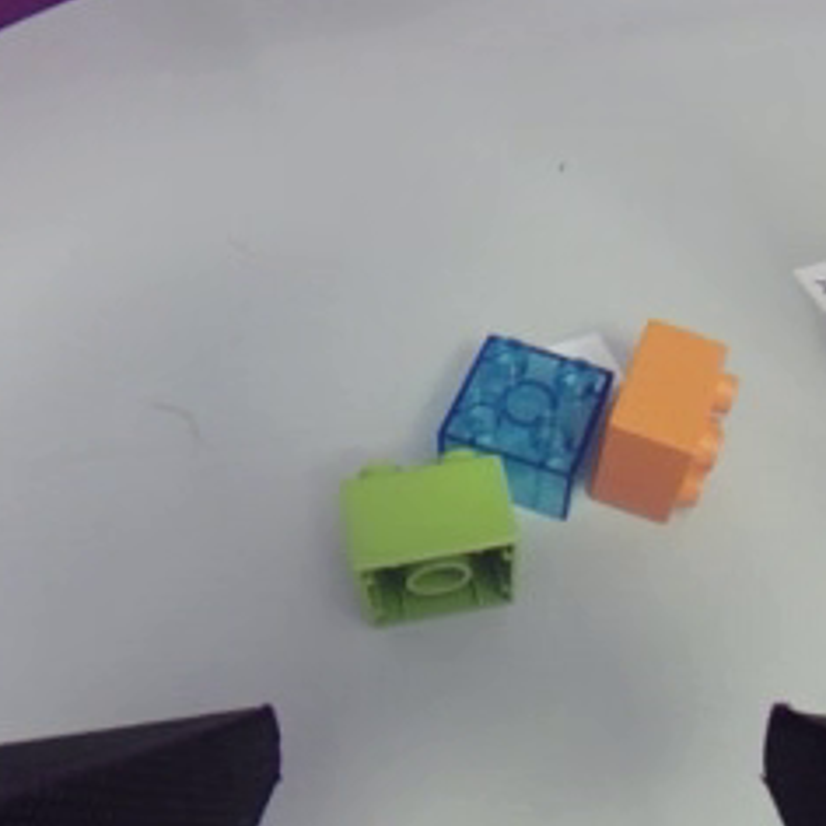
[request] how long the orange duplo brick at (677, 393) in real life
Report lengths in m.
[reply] 0.042 metres.
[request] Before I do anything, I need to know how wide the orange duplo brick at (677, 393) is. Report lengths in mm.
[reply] 22 millimetres.
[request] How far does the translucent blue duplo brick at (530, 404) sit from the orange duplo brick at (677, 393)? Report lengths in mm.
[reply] 33 millimetres.
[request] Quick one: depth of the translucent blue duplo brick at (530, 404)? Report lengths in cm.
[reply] 17.6 centimetres.
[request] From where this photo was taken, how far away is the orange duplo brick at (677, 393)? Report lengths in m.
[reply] 0.163 metres.
